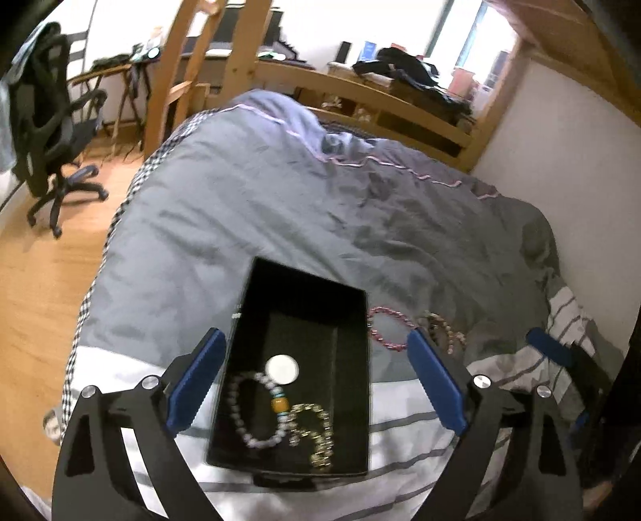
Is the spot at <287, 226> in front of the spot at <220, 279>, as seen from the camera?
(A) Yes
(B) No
(B)

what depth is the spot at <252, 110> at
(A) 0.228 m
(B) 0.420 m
(B)

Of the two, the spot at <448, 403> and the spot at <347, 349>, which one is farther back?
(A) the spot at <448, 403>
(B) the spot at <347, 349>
(B)

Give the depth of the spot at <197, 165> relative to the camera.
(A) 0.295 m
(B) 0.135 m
(A)

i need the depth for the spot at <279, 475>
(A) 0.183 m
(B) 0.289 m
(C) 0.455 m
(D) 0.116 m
(D)

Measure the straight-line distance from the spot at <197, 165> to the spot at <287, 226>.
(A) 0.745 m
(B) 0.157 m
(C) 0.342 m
(B)

